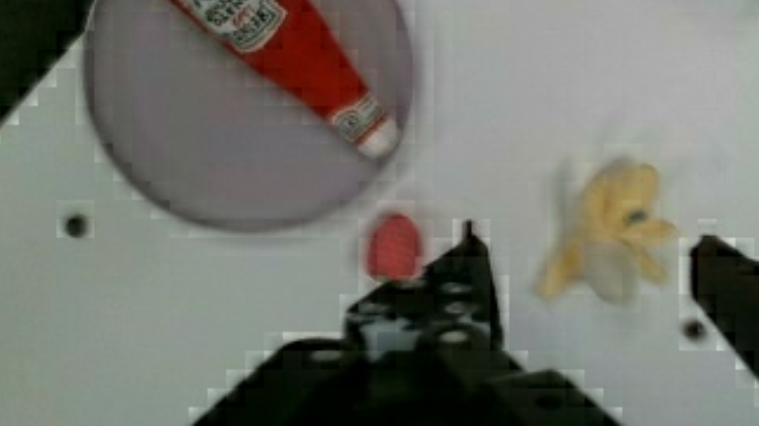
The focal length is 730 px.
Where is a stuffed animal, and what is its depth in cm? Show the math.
Pixel: (611, 234)
Edge pixels: (597, 290), (657, 170)
Size in pixels = √((657 - 597)² + (290 - 170)²) = 134 px
Real size ≈ 10.6 cm
Depth = focal length · real size / size in pixels = 730 · 10.6 / 134 = 57.7 cm
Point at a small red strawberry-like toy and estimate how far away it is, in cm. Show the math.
Pixel: (394, 245)
Edge pixels: (368, 247), (420, 247)
Size in pixels = 420 - 368 = 52 px
Real size ≈ 4.0 cm
Depth = focal length · real size / size in pixels = 730 · 4.0 / 52 = 56.2 cm
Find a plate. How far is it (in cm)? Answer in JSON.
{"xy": [180, 144], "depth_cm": 56.3}
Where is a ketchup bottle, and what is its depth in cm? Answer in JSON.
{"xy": [274, 27], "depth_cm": 52.3}
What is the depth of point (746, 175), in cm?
57.4
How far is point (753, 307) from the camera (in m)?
0.151
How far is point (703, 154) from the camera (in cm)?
57.4
